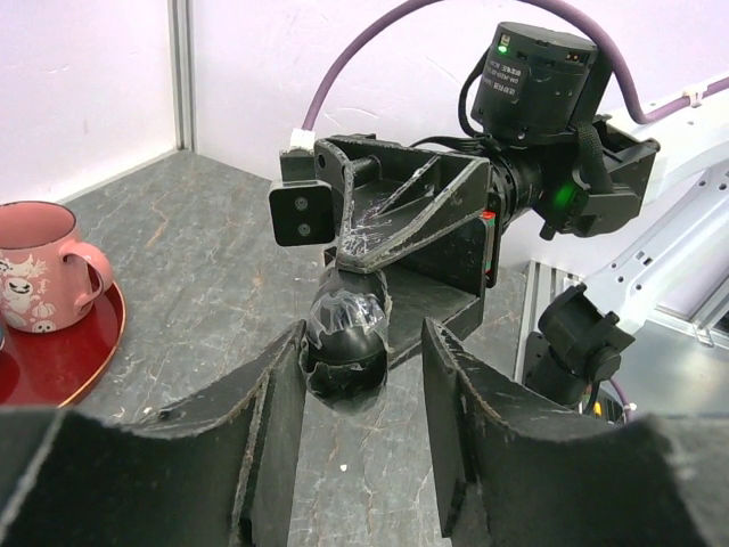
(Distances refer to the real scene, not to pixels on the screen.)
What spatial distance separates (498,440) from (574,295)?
0.47m

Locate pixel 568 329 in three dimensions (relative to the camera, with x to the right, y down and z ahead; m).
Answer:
(0.212, 0.059, 0.477)

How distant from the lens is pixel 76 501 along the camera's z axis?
0.120ft

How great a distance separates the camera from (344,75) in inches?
29.50

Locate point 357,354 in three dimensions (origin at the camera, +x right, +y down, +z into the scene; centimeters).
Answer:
(-0.4, 2.2, 12.5)

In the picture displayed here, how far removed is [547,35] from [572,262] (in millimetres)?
619

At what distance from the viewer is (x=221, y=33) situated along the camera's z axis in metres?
0.79

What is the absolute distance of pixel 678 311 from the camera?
756mm

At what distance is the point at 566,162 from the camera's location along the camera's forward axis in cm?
28.1

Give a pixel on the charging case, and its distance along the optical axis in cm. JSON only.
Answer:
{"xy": [342, 331], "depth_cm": 12.6}

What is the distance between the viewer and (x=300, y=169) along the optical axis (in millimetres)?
285

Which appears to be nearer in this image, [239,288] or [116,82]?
[239,288]

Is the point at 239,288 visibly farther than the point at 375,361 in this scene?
Yes

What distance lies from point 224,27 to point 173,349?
588 millimetres

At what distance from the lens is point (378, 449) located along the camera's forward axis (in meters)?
0.46

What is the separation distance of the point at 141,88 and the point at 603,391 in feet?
2.88

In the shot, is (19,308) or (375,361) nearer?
(375,361)

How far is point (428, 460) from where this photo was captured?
0.46 metres
